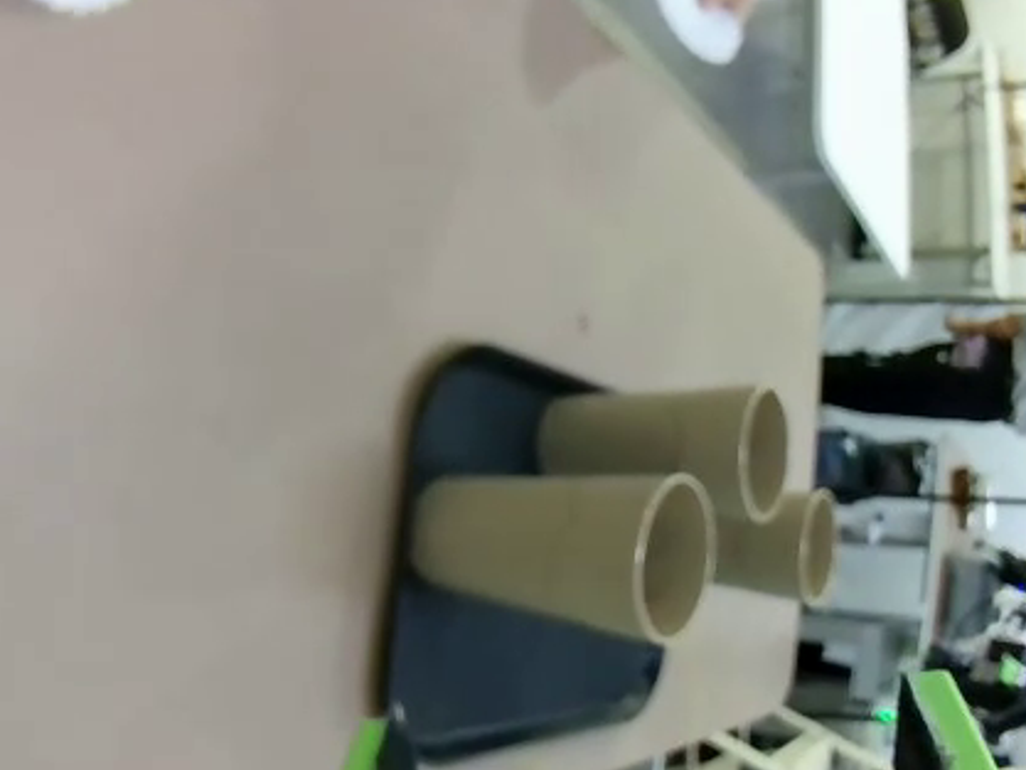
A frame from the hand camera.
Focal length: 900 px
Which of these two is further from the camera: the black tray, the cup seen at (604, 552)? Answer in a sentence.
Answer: The black tray, it's more distant.
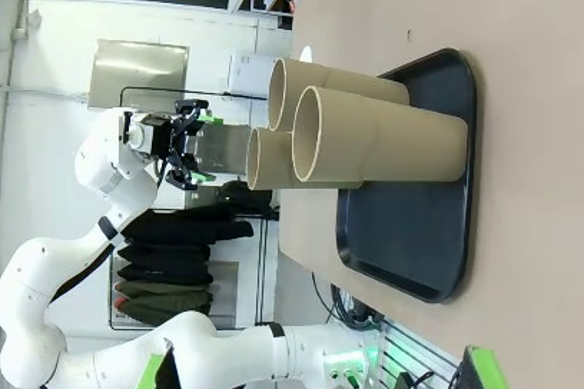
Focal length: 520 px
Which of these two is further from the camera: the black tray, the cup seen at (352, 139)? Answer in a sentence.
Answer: The black tray, it's more distant.
